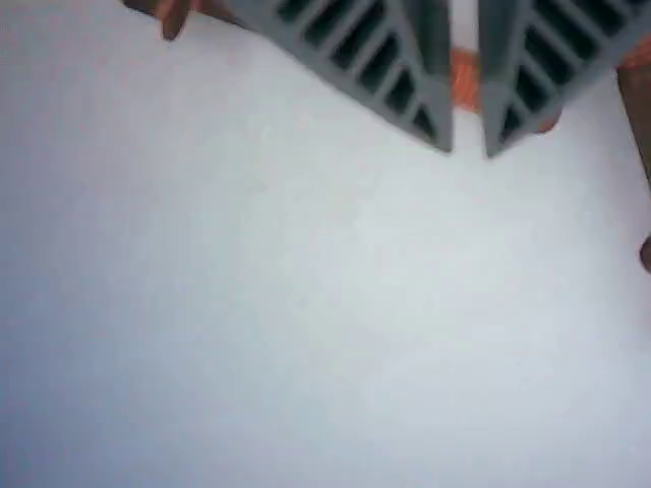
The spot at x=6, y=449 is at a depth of nineteen centimetres.
